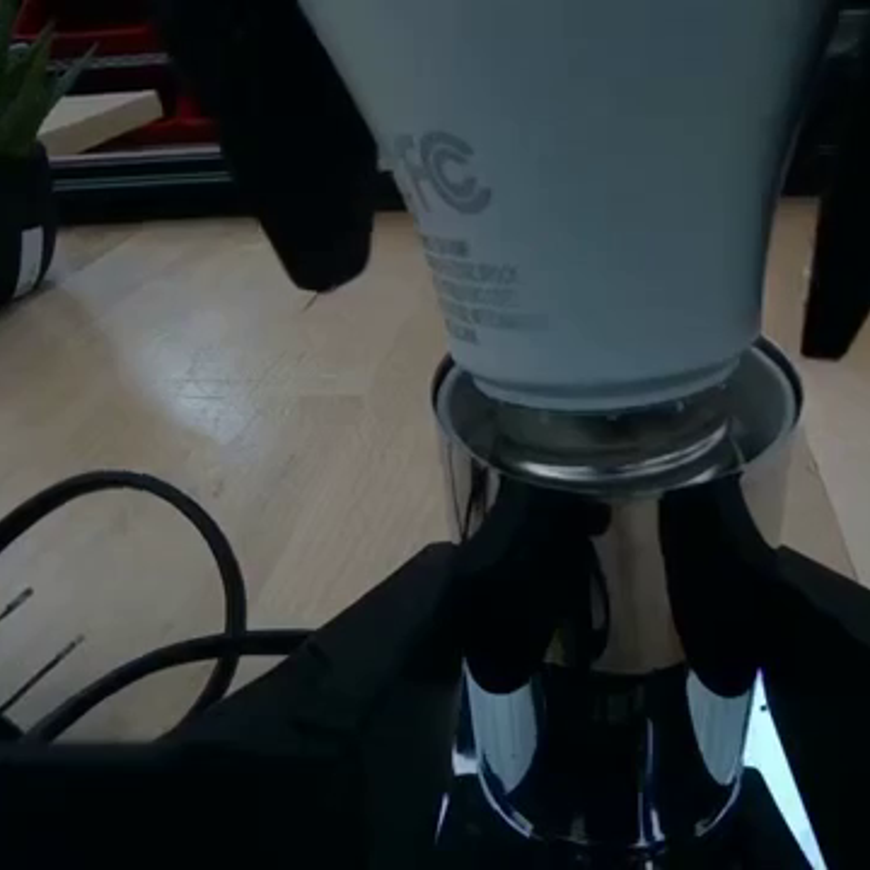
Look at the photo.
In the wrist camera image, the vertical offset of the lightbulb seen at 566,204 from the gripper's pointing line is 5.2 cm up.
In the wrist camera image, the vertical offset of the socket cup seen at 615,569 from the gripper's pointing line is 1.3 cm up.
The lateral move that lines the hand up with the lightbulb seen at 566,204 is 0.7 cm to the left.
